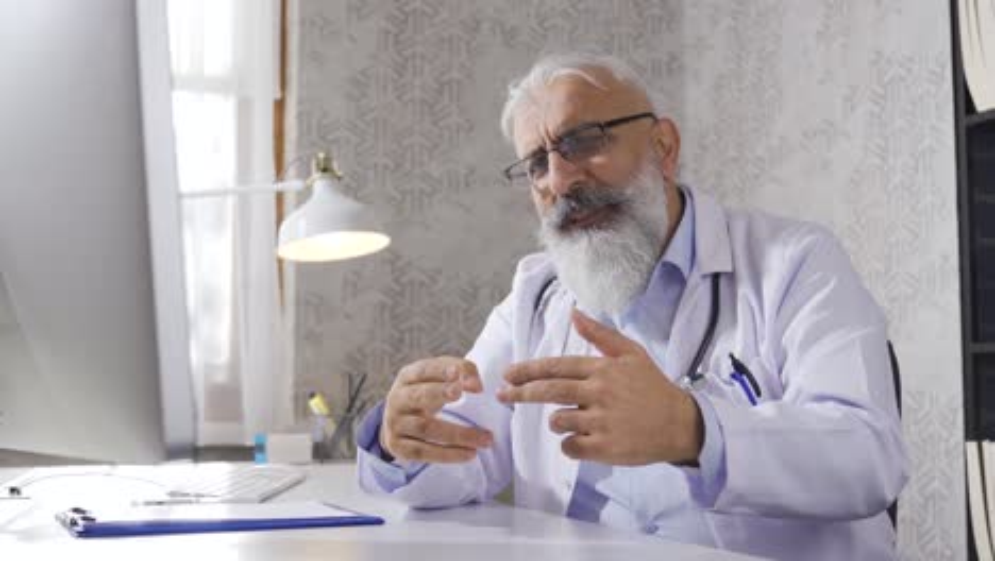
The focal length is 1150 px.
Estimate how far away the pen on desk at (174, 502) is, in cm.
131.8
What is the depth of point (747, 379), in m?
1.28
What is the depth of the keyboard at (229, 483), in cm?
155.7
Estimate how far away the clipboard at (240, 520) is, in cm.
110.6
